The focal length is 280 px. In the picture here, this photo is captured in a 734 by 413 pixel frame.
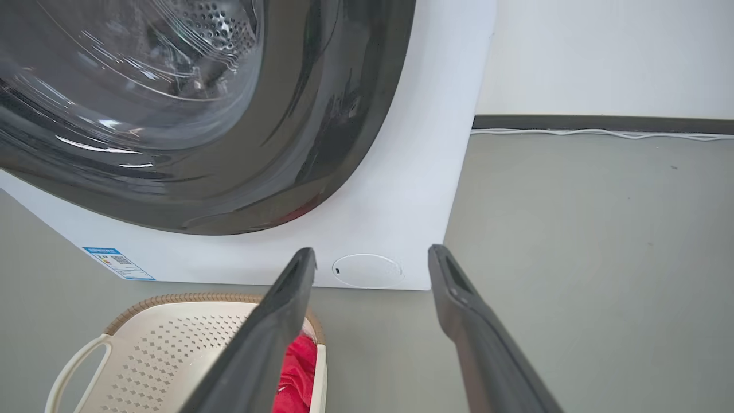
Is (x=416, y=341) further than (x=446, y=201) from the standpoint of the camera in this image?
Yes

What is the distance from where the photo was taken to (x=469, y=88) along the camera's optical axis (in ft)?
0.67

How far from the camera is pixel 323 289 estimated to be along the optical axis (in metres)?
0.50

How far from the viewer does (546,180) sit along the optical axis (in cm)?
64.4

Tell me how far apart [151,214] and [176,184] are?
61 mm

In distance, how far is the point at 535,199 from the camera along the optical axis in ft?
2.00

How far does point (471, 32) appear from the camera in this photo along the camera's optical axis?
18.0 cm

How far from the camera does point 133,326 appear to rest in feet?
1.19

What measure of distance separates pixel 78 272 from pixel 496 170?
97.3 cm

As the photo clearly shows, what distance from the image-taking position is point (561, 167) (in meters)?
0.67

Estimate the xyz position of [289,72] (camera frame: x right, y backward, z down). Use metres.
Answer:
(-0.048, -0.173, -0.084)

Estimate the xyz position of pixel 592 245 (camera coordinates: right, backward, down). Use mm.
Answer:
(424, -519, 71)

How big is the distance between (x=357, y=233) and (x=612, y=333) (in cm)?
42.5

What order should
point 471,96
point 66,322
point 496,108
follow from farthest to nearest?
point 496,108, point 66,322, point 471,96

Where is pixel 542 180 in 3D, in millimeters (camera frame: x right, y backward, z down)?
(405, -643, -62)

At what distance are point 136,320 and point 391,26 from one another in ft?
1.50

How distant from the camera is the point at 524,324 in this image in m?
0.44

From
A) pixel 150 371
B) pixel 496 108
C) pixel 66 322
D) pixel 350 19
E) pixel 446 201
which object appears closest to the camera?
pixel 350 19

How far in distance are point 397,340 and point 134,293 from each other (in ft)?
1.68

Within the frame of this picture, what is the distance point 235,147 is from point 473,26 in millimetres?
198

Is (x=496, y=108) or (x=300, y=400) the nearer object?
(x=300, y=400)

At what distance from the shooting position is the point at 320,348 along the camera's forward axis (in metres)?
0.31

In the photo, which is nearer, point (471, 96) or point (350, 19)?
point (350, 19)
